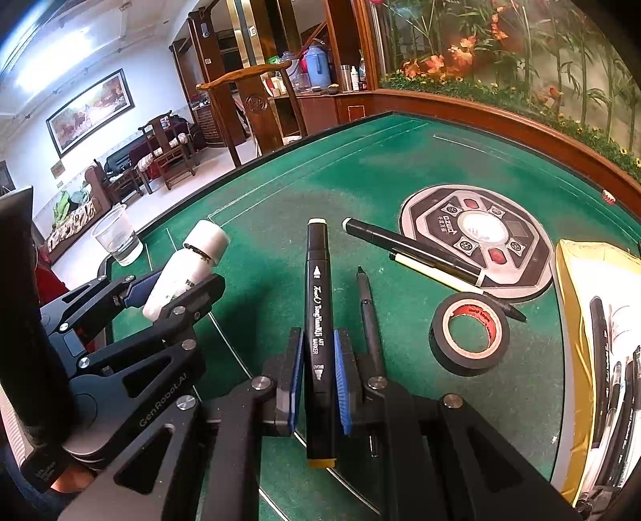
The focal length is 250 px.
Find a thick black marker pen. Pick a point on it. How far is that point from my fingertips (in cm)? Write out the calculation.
Where the fingertips would meet: pixel (321, 337), depth ≈ 12.9 cm
Thick black marker pen: pixel (321, 407), depth ≈ 9.3 cm
Ahead = object depth − fingertip depth = 9.3 − 12.9 = -3.6 cm
Right of the fingertips ≈ 0.0 cm
Down from the fingertips ≈ 2.2 cm
Total distance = √(ahead² + right² + down²) = √((-3.6)² + 0.0² + 2.2²) = 4.2 cm
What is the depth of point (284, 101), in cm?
162.0
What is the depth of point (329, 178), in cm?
34.6
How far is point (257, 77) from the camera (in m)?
0.849
